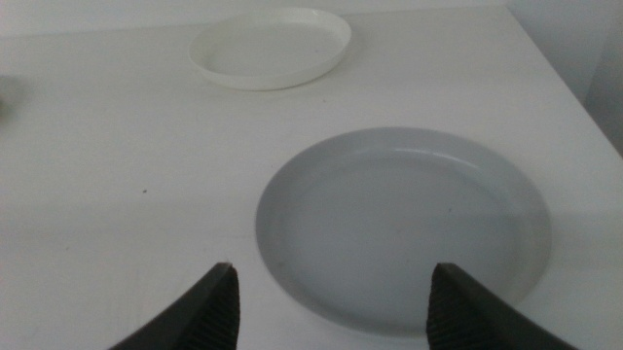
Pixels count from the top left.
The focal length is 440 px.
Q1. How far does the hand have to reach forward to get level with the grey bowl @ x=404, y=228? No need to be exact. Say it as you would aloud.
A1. Sixteen centimetres.

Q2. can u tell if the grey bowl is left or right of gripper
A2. Right.

